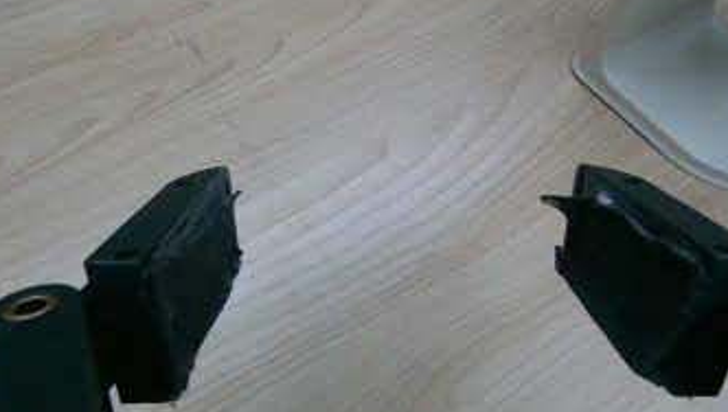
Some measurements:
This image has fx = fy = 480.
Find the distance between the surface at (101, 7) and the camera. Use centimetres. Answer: 30.9cm
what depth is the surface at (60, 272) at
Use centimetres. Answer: 22.1cm
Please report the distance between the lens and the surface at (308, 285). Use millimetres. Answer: 220mm
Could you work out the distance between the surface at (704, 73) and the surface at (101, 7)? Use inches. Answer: 14.8in
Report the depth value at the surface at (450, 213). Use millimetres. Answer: 240mm
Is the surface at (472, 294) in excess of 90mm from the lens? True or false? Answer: true
